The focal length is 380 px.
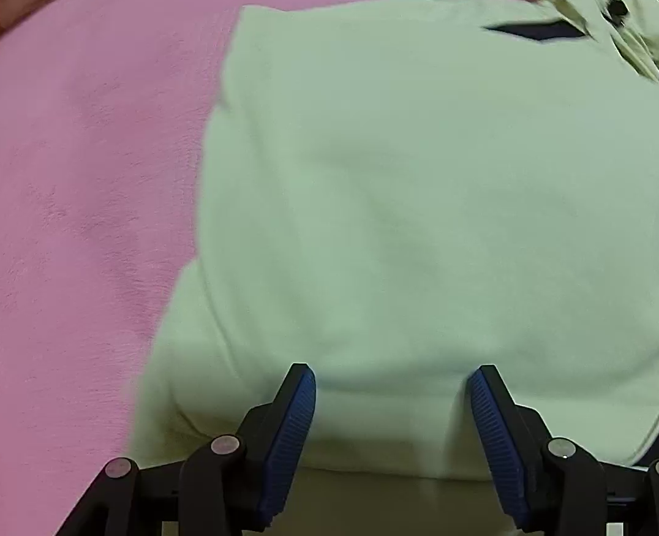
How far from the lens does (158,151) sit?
6.46 inches

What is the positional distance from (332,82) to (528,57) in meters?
0.10

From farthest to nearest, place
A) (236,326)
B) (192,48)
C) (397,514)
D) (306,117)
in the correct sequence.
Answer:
(192,48)
(306,117)
(236,326)
(397,514)

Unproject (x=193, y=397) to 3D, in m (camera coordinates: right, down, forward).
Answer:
(-0.048, 0.043, 0.118)

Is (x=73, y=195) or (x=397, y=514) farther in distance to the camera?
(x=73, y=195)

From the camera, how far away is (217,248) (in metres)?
0.13

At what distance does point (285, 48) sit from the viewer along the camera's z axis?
17.6cm

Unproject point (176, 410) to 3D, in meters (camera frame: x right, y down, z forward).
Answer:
(-0.055, 0.049, 0.119)

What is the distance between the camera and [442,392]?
0.11m

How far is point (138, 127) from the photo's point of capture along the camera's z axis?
0.574 ft

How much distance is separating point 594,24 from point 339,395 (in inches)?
10.15

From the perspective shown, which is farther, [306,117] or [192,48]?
[192,48]

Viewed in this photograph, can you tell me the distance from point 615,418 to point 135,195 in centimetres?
21.4

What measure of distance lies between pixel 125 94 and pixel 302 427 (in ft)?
0.70

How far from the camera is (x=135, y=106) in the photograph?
7.20 inches

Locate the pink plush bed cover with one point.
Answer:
(52, 171)

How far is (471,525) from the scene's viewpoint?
92 mm

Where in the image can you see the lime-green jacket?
(451, 202)

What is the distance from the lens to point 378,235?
12.5 centimetres
